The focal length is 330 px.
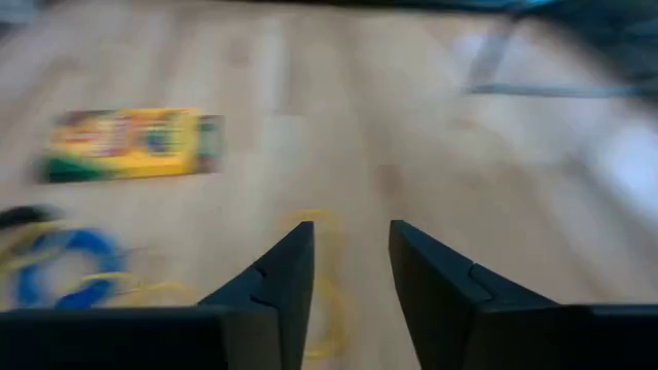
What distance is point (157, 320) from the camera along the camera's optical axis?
3.5cm

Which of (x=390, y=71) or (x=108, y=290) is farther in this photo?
(x=390, y=71)

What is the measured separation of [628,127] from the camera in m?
0.348

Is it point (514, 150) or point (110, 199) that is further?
point (514, 150)

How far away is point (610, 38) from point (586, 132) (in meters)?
0.261

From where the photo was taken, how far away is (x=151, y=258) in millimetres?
195

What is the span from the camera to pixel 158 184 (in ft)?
0.767

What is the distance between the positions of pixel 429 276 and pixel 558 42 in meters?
0.573

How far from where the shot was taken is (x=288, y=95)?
12.86 inches

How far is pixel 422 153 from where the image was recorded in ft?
0.938

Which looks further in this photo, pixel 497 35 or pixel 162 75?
pixel 497 35

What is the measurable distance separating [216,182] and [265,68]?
16.9 centimetres

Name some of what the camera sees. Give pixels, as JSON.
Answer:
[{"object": "rubber band", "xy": [330, 295]}]

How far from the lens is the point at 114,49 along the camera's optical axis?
35.5 centimetres

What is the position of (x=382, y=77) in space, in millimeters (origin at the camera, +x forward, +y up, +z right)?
(368, 118, 60)

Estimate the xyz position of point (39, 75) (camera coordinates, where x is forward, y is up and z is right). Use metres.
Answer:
(0.308, 0.102, -0.268)

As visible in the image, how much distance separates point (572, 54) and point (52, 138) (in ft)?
2.002

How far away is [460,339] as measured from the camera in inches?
2.49
